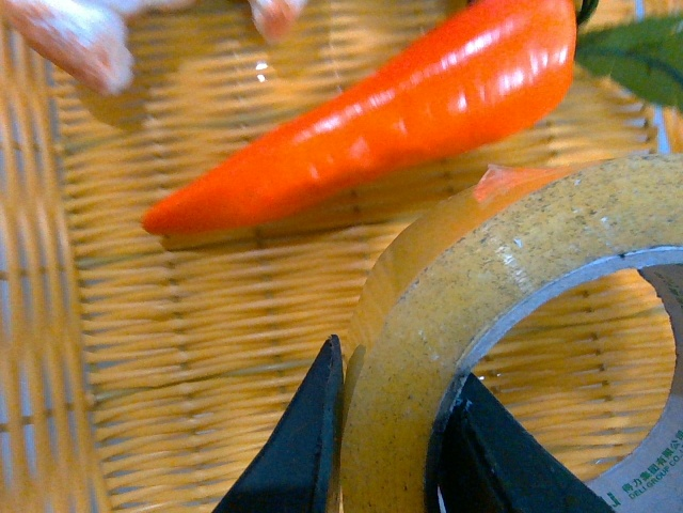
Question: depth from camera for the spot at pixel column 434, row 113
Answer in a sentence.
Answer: I'd say 12.5 centimeters.

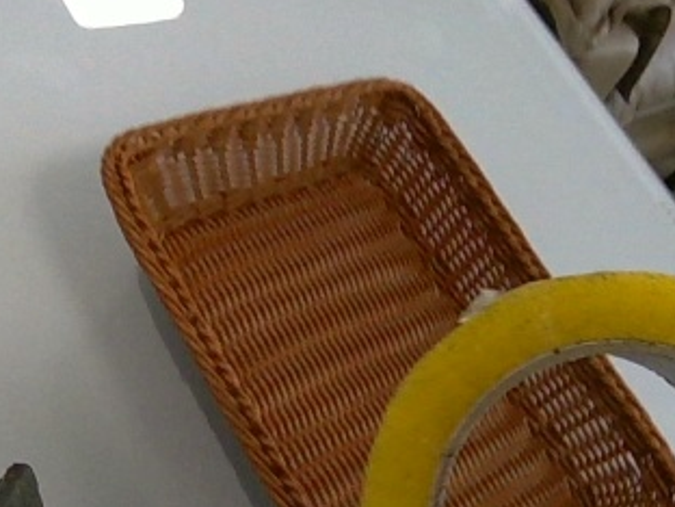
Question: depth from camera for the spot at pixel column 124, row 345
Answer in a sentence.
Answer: I'd say 48.8 centimeters.

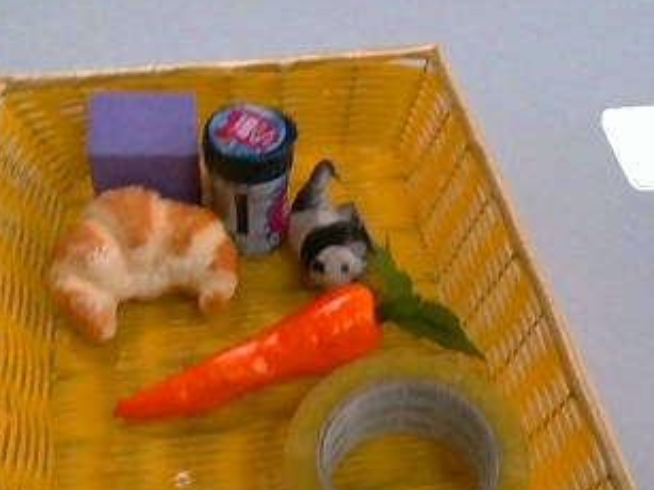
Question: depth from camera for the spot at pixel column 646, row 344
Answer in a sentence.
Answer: I'd say 49.0 centimeters.

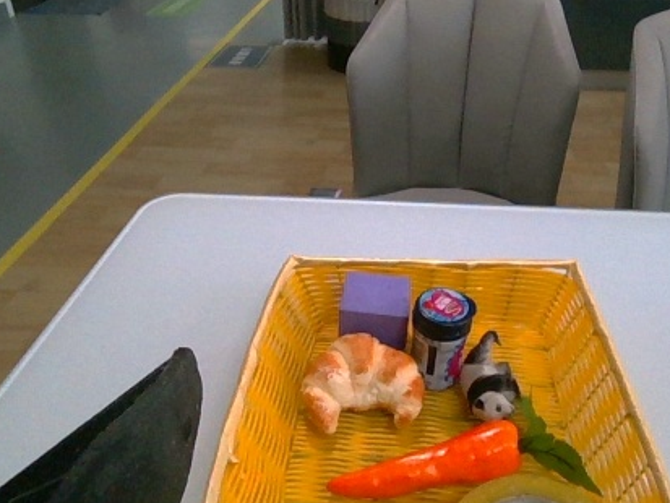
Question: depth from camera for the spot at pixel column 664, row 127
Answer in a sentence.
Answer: I'd say 98.7 centimeters.

